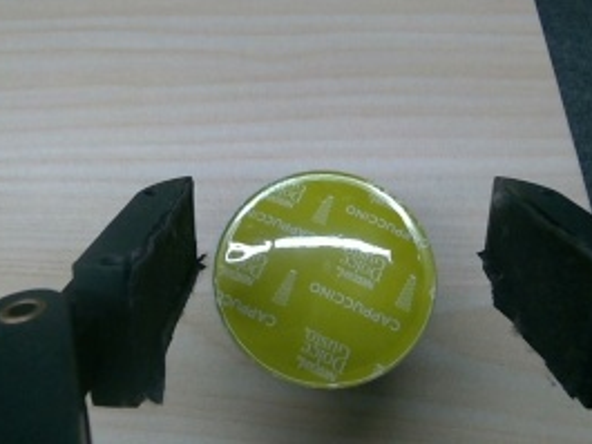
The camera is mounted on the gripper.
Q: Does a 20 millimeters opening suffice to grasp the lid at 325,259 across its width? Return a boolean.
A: False
